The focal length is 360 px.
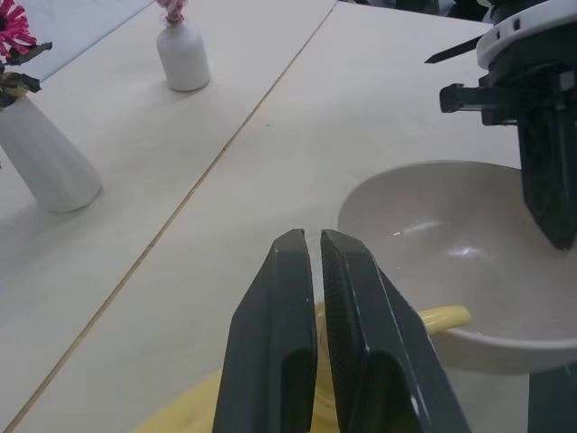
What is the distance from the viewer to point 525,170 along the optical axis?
0.637 ft

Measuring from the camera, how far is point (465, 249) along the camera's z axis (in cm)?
22.2

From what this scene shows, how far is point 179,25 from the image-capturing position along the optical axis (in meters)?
0.456

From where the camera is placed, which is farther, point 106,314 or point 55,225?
point 55,225

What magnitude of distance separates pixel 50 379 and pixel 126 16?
0.681 meters

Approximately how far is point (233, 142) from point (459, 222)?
0.988 feet

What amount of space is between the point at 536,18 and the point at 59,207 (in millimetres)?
423

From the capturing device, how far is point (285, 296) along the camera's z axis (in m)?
0.065

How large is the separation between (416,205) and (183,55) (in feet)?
1.279

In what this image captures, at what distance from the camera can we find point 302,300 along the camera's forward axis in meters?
0.065

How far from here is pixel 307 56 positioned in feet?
1.857

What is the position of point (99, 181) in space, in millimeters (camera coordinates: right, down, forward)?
(-212, -41, 398)

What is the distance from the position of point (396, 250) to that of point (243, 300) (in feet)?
0.573

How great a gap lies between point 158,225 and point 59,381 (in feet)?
0.528

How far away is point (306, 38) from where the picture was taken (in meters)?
0.605

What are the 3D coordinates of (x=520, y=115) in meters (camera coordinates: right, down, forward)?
(0.129, -0.057, 0.192)

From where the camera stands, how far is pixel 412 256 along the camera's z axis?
225 millimetres

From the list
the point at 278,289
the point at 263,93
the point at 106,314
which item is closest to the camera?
the point at 278,289

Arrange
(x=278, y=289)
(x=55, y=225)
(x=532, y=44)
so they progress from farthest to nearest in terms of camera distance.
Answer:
(x=55, y=225) > (x=532, y=44) > (x=278, y=289)

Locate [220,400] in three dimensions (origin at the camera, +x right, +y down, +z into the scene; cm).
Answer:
(-1.1, 2.9, 5.6)

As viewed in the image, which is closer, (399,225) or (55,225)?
(399,225)

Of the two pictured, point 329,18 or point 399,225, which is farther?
point 329,18

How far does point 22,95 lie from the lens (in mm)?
310
